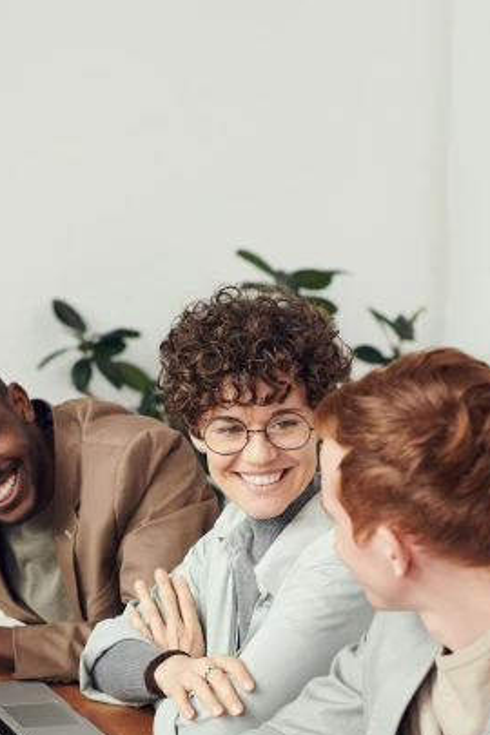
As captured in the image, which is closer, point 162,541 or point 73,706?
point 73,706

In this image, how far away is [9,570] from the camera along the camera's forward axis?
276 centimetres

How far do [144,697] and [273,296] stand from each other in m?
0.60

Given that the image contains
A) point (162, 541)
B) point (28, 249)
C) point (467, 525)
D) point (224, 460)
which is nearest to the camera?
point (467, 525)

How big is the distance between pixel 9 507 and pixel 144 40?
7.51ft

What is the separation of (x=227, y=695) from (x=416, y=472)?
0.59 meters

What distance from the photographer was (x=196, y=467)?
8.77 feet

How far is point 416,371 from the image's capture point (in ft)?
4.63

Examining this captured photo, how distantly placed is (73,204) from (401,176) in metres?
1.03

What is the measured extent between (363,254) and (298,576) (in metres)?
2.94

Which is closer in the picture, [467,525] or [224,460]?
[467,525]

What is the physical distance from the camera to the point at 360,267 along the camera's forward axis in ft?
15.9

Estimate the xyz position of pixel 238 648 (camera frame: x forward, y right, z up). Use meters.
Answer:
(2.13, -0.01, -0.38)

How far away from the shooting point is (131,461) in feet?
8.55

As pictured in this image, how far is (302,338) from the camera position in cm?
211

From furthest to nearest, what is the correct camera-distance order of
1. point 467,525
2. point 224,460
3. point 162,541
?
point 162,541 → point 224,460 → point 467,525

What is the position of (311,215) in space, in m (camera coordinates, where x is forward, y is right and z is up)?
(4.78, 0.20, 0.45)

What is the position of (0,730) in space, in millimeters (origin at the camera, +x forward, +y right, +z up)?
(1990, -314, -466)

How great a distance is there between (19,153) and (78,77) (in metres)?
0.28

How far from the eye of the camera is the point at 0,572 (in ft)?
8.99

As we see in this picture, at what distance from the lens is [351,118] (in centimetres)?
480

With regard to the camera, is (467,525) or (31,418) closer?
(467,525)

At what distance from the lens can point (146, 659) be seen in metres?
2.06
